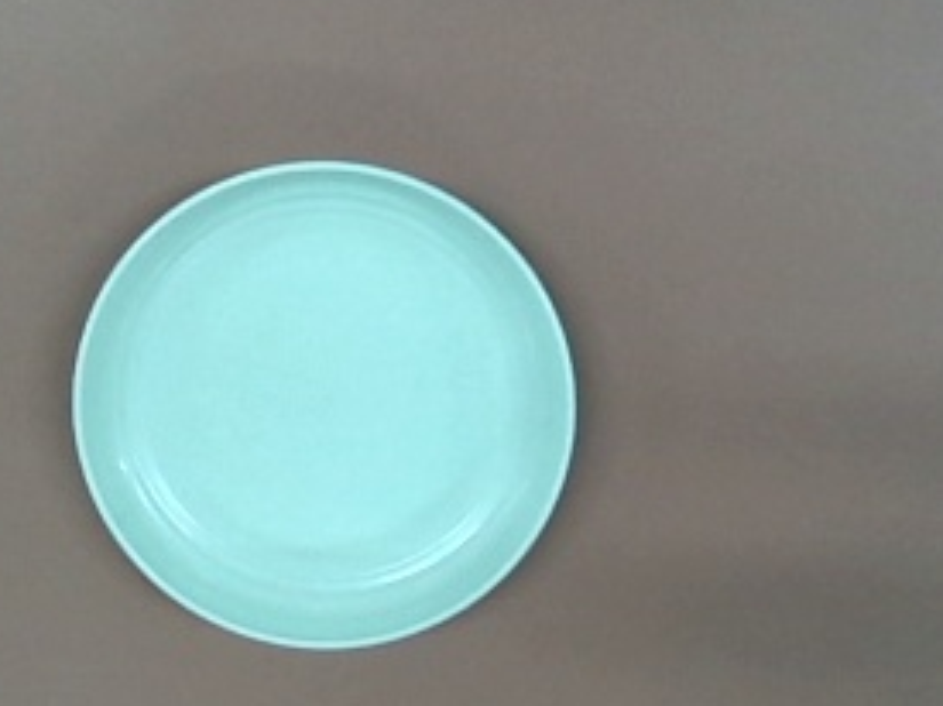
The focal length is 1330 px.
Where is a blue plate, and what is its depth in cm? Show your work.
Pixel: (324, 368)
Edges: (73, 404), (574, 404)
Span in the image = 574 - 73 = 501 px
Real span ≈ 19.8 cm
Depth = focal length × real span / span in the image = 1330 × 19.8 / 501 = 52.6 cm
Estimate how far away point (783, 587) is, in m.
0.56
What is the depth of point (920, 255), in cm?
53.5
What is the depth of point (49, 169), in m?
0.53
